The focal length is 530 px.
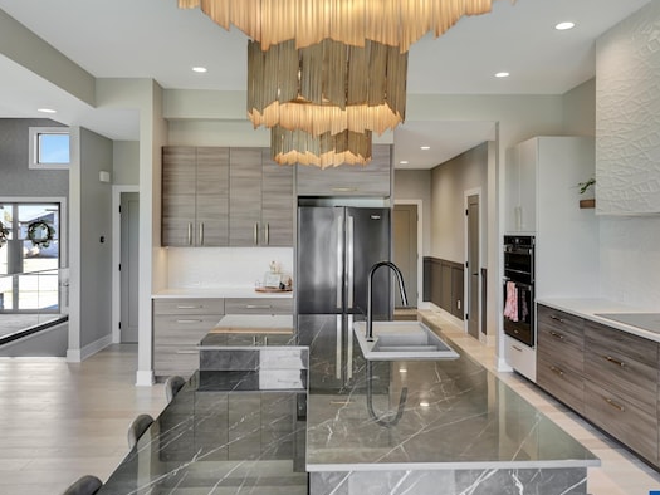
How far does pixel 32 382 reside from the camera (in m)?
5.17

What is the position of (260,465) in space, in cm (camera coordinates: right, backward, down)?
(-21, -157, 65)

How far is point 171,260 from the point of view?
5.79 m

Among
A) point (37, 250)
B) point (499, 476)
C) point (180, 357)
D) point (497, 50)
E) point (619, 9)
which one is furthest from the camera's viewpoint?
point (37, 250)

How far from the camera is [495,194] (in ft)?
18.5

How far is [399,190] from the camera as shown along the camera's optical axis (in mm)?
9682

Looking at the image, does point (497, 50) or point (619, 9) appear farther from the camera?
point (497, 50)

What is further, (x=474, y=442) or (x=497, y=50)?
(x=497, y=50)

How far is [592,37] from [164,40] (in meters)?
3.27

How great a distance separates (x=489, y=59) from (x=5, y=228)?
785 centimetres

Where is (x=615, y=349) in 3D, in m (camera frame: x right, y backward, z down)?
(1.87, -3.41, 0.67)

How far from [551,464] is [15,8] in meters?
4.09

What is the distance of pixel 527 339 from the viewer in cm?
483

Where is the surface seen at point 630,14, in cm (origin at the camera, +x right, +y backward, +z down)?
(203, -351, -157)

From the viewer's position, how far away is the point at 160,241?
212 inches

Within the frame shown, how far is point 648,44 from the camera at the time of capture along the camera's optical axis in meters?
3.34

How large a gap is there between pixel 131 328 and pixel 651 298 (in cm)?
603

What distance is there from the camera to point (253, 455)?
1.66m

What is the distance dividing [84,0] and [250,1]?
2.62m

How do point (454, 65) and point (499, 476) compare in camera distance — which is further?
point (454, 65)

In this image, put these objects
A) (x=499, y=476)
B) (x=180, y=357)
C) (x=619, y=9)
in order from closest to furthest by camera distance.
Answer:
(x=499, y=476) → (x=619, y=9) → (x=180, y=357)

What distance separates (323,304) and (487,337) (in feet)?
8.88

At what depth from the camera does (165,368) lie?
5.13 meters
